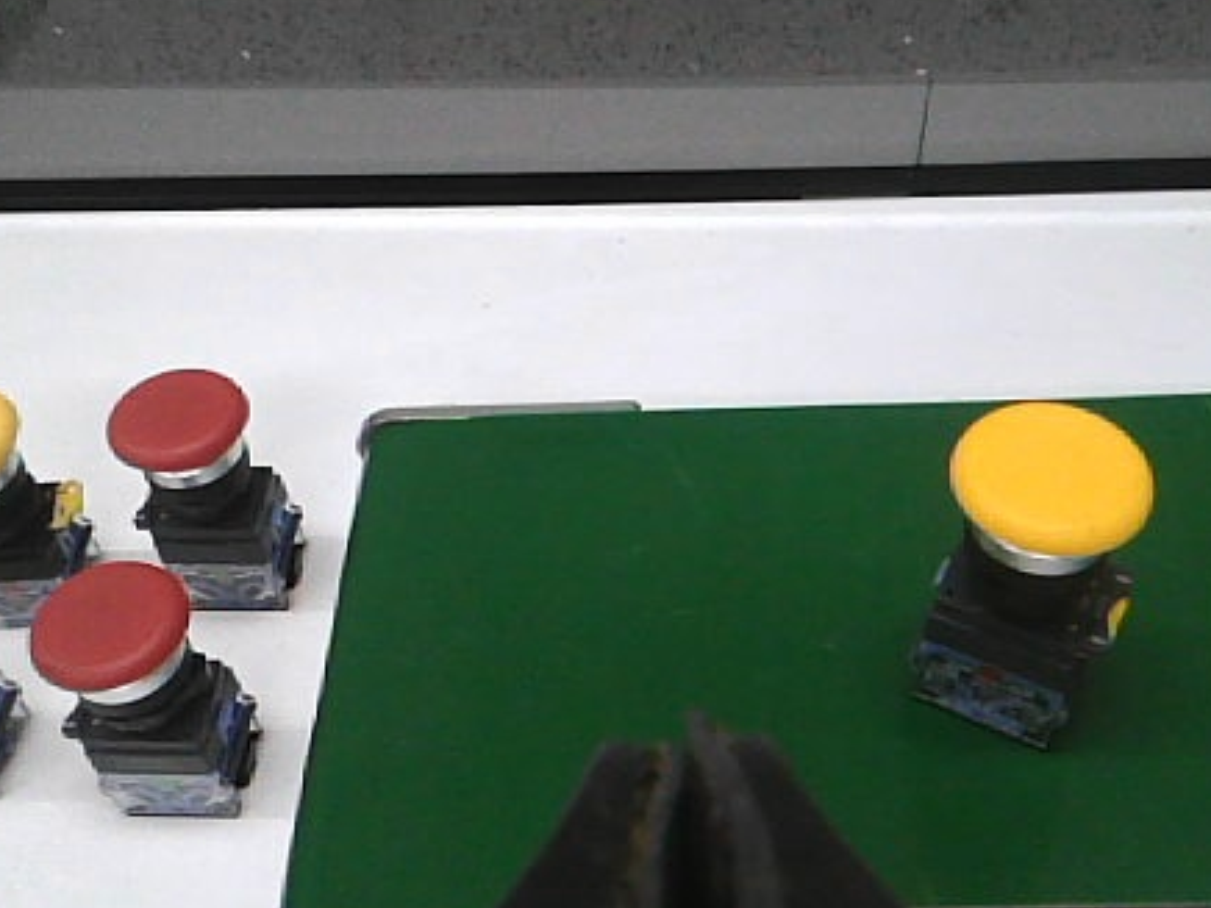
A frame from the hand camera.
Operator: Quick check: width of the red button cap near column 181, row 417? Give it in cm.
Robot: 3.7 centimetres
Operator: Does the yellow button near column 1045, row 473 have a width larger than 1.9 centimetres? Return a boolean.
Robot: true
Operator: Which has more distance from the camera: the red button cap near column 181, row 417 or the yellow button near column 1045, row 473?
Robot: the red button cap
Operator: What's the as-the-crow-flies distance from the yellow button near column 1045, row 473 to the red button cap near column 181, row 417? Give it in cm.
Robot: 23.6 centimetres
